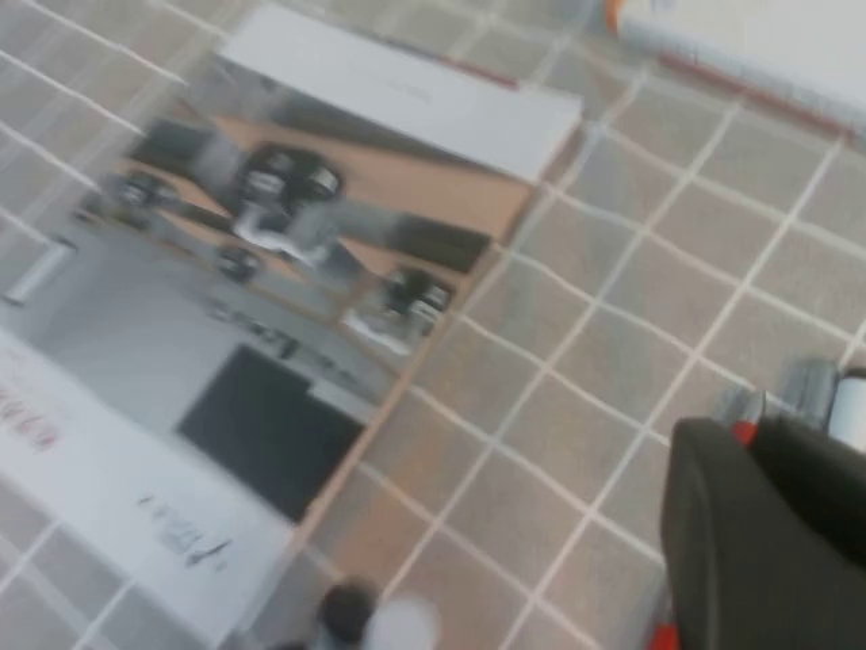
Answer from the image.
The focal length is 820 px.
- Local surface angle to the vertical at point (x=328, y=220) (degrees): 89
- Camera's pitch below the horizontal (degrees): 60
